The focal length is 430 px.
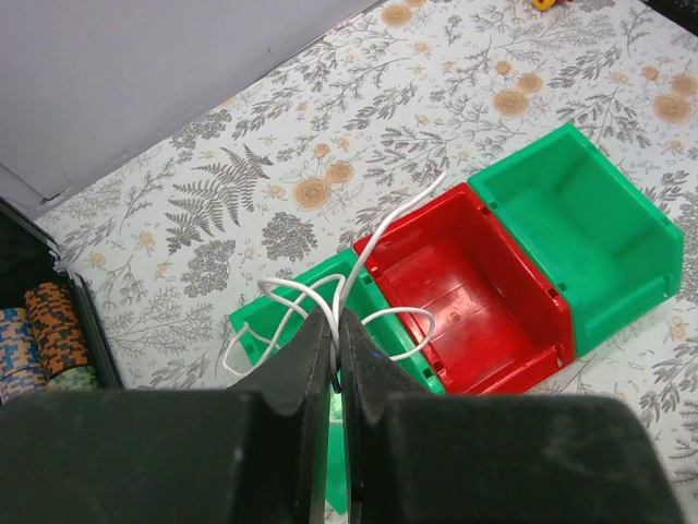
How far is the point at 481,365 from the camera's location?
0.40m

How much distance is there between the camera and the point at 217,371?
0.42 m

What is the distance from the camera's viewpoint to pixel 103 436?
0.104 feet

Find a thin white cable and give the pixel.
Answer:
(311, 293)

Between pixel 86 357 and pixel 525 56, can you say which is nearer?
pixel 86 357

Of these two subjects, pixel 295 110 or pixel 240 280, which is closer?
pixel 240 280

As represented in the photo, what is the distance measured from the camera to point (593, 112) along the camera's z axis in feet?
1.63

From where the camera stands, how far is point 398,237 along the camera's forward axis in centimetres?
39.3

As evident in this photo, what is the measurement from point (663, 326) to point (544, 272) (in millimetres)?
162

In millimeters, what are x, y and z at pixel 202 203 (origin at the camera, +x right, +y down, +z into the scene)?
(-159, -72, 491)

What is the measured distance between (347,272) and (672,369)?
31.5 cm

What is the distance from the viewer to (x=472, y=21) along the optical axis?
56.2 cm

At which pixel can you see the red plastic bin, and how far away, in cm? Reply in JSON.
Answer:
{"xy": [480, 295], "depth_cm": 42.6}

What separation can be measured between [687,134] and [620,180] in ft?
0.63

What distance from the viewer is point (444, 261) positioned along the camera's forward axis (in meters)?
0.44

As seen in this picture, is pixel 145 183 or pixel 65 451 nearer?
pixel 65 451

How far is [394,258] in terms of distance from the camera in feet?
1.41

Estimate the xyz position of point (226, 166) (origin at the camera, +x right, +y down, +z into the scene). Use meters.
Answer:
(-0.135, -0.118, 0.506)

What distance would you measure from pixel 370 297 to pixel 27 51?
38.1 centimetres
